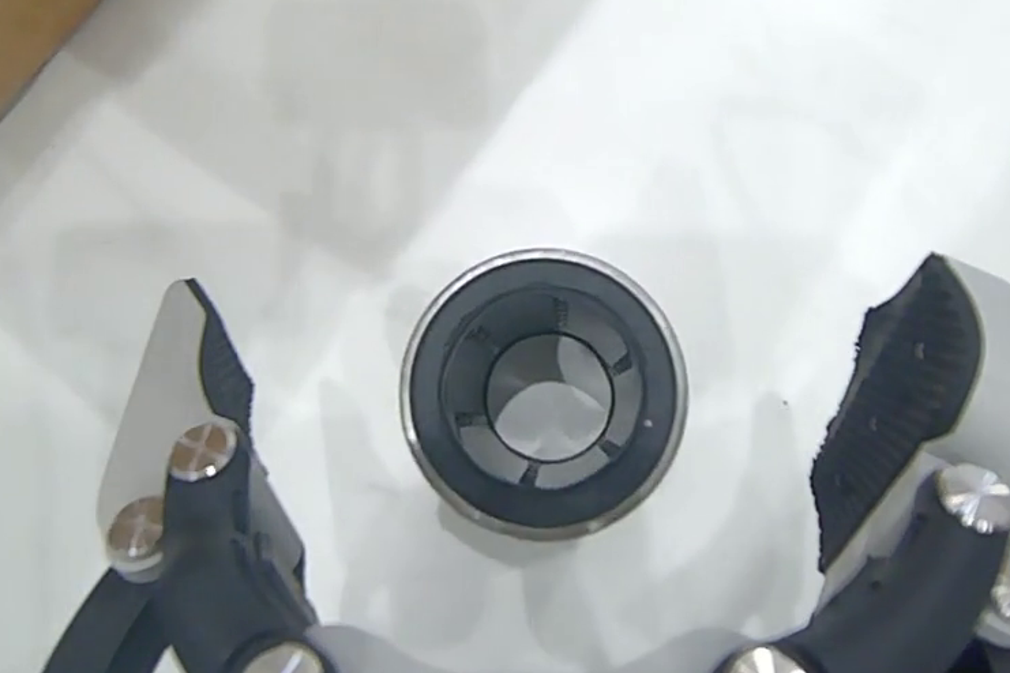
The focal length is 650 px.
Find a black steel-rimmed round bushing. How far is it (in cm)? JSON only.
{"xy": [578, 303], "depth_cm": 12.4}
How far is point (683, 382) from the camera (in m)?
0.115
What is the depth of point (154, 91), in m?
0.211
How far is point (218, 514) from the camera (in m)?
0.079
